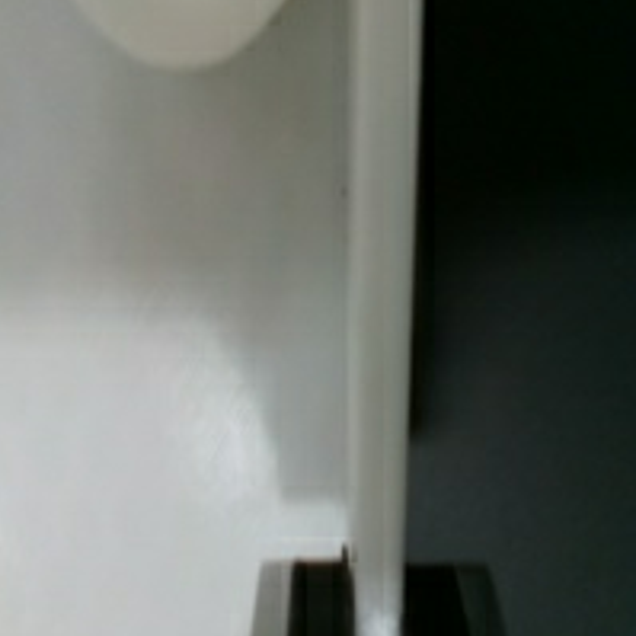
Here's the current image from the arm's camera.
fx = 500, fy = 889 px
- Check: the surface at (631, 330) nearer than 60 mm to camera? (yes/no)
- no
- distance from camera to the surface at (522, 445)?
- approximately 99 mm
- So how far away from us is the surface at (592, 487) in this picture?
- approximately 101 mm
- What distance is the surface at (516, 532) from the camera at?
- approximately 103 mm
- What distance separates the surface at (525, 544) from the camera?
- approximately 104 mm
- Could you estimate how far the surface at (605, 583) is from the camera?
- approximately 106 mm
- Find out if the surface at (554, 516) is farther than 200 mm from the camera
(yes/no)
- no
